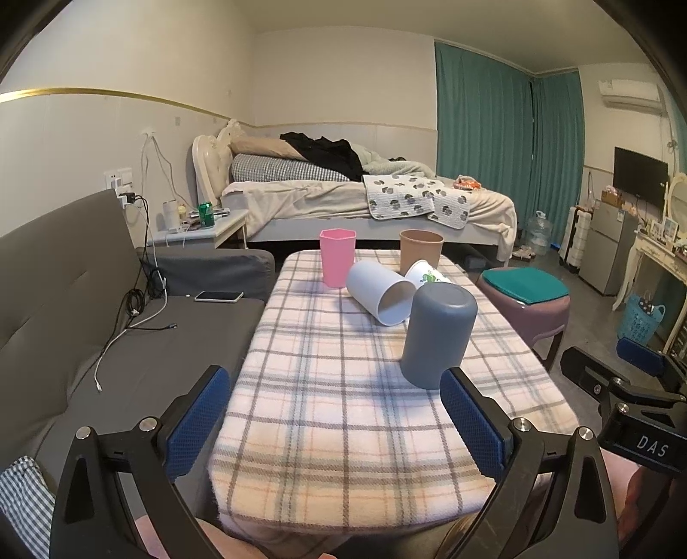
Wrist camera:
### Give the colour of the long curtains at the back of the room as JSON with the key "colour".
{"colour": "teal"}

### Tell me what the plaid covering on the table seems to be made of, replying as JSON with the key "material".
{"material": "fabric"}

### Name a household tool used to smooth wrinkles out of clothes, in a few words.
A clothes iron

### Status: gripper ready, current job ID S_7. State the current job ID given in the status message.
The current job ID is S_7.

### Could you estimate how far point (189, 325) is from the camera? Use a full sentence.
The camera sees point (189, 325) at a depth of 68.8 centimeters.

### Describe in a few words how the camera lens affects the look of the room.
Wide-angle, fisheye-like distortion

